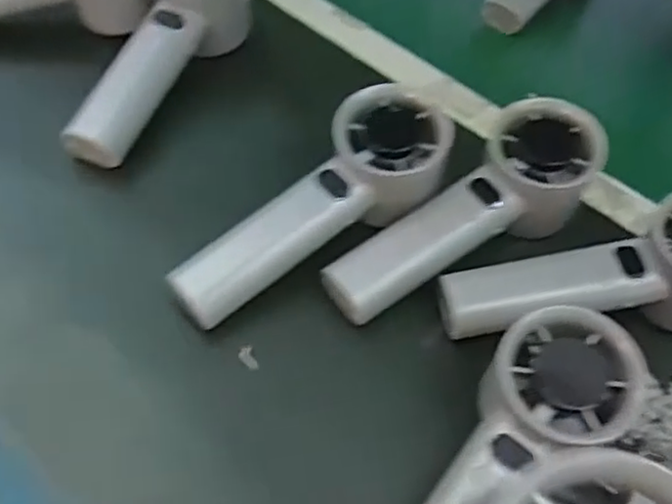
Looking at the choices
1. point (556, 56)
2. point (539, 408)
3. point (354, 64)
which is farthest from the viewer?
point (556, 56)

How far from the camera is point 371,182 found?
34.4cm

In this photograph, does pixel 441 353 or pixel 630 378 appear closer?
pixel 630 378

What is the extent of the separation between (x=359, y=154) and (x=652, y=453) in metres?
0.198

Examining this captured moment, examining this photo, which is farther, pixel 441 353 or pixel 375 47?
pixel 375 47

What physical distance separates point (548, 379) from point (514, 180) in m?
0.110

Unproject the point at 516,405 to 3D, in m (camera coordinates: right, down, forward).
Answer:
(0.072, 0.062, 0.276)

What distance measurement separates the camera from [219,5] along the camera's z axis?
420 mm

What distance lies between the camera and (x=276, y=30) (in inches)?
18.26

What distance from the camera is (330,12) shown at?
0.497m

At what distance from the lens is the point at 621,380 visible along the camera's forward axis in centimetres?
27.9

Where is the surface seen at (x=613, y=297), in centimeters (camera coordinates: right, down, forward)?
(13.4, 2.2, 33.3)

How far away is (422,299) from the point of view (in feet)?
1.143

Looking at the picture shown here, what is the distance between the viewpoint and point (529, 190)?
0.352 m

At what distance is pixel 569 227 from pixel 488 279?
10.0cm

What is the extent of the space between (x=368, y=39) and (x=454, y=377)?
26.3 centimetres

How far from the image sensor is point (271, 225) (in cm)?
34.0

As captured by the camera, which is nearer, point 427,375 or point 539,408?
point 539,408

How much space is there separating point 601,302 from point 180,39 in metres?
0.274

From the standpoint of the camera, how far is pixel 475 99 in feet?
1.549

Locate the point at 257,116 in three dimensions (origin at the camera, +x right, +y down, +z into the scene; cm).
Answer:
(-4.9, -8.5, 43.2)

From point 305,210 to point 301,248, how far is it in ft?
0.065

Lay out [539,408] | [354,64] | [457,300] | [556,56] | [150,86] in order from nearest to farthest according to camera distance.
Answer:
[539,408] → [457,300] → [150,86] → [354,64] → [556,56]
